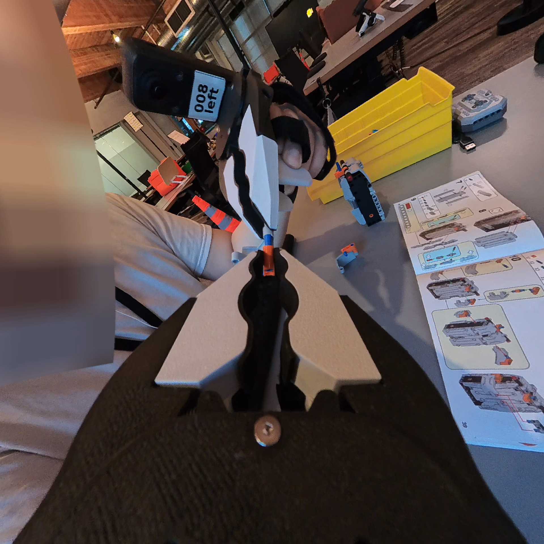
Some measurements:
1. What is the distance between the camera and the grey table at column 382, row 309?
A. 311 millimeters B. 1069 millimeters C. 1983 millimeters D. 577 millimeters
A. 311 millimeters
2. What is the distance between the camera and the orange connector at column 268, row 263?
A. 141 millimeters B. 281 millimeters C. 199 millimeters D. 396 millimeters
A. 141 millimeters
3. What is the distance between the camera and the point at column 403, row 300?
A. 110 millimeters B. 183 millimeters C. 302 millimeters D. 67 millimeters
C. 302 millimeters
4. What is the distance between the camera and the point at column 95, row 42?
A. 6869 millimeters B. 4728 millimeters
B. 4728 millimeters
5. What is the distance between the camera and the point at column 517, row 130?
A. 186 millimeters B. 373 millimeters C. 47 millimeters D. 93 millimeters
B. 373 millimeters
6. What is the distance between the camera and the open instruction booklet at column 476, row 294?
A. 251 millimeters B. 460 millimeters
A. 251 millimeters
